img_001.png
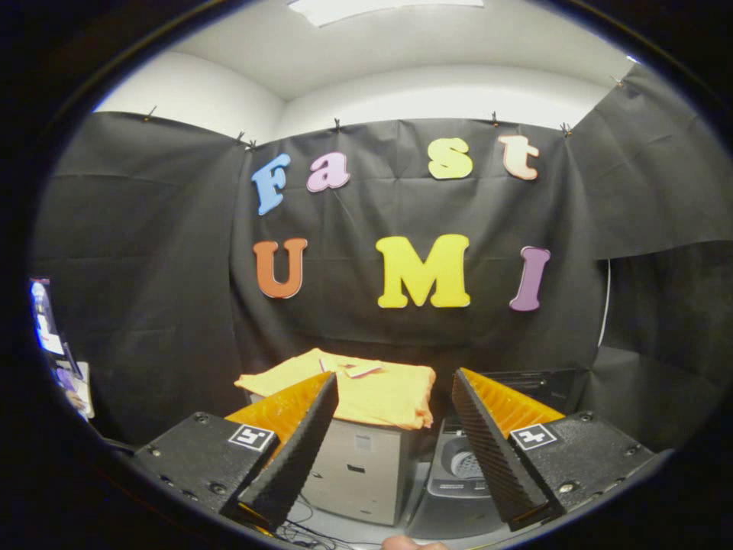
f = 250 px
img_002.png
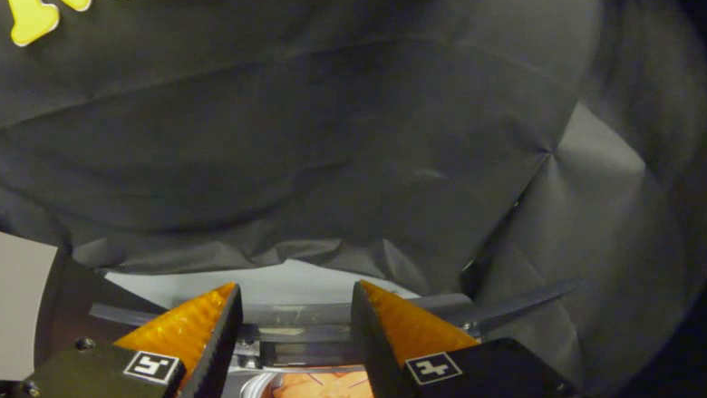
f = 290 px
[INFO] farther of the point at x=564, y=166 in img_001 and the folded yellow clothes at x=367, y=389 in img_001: the point at x=564, y=166 in img_001
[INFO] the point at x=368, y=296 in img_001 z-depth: 101 cm
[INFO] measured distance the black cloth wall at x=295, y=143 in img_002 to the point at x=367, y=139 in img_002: 16 cm
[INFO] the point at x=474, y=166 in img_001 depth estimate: 85 cm
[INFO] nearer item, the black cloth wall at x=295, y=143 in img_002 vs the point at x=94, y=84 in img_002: the point at x=94, y=84 in img_002
